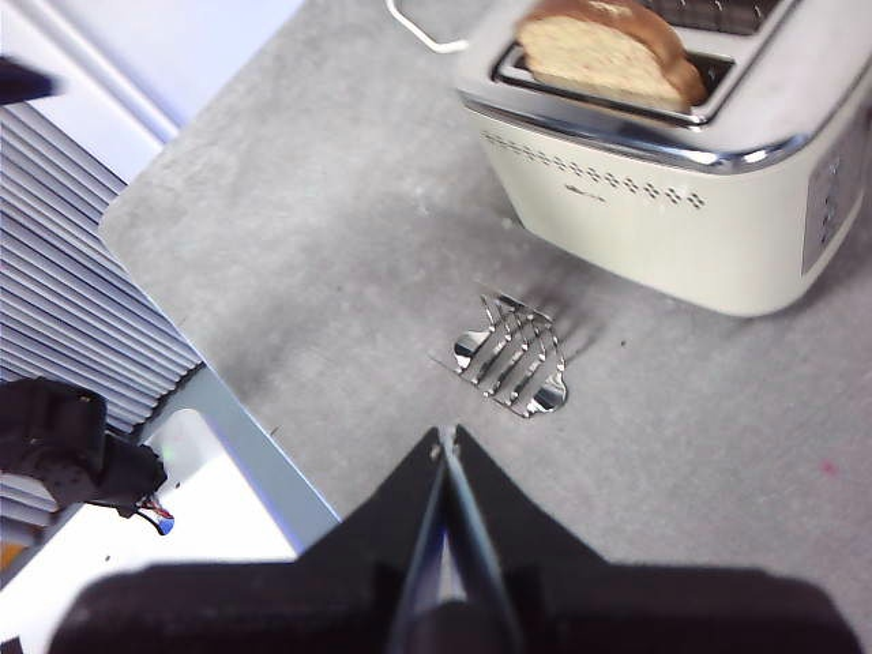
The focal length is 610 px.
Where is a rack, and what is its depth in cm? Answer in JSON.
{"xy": [511, 354], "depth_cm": 51.4}
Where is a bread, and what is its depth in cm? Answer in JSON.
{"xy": [606, 52], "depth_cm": 33.3}
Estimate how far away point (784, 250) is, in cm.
36.7
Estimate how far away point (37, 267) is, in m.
1.35
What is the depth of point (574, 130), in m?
0.36
